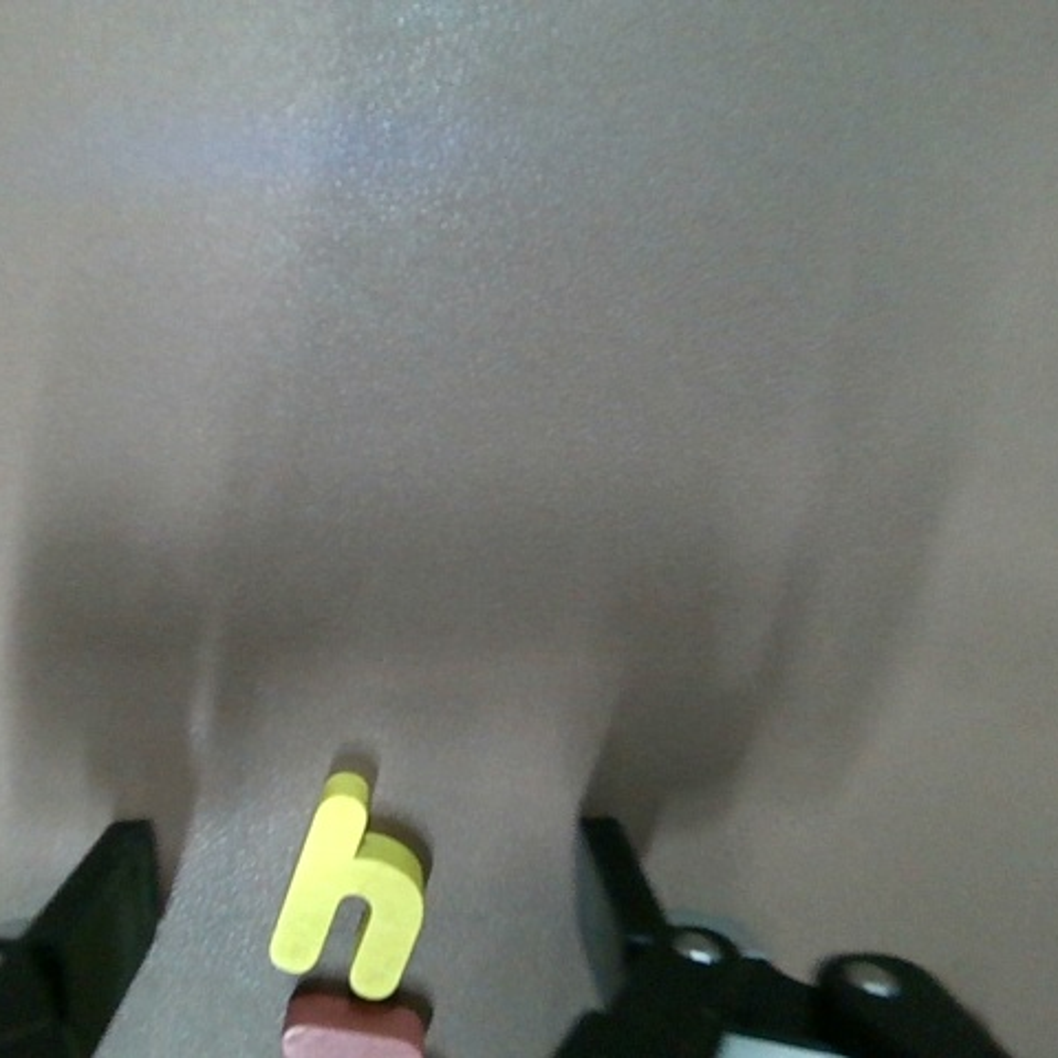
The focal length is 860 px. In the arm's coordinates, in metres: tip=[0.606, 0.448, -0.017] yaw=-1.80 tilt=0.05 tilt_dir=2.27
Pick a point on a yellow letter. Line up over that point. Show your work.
Yellow letter: pixel (347, 860)
Where the gripper would land: (367, 842)
Offset right in the picture ≈ -0.001 m
Offset up in the picture ≈ 0.008 m (measured parallel to the ground, though from here the point appears below the landing spot)
Picture right, in the arm's axes = (cos(yaw), sin(yaw)) = (cos(-1.80), sin(-1.80)) = (-0.227, -0.974)
Picture up, in the arm's axes = (-sin(yaw), cos(yaw)) = (0.974, -0.227)
Move = offset right × picture right + offset up × picture up = -0.001 × (-0.227, -0.974) + 0.008 × (0.974, -0.227) = (0.008, -0.001) m
New position = tip + move = (0.606, 0.448) + (0.008, -0.001) = (0.614, 0.447) m
Length of the move = √(0.008² + (-0.001)²) = 0.008 m
Already lined up (within 0.02 m)? 0.008 < 0.02, so yes
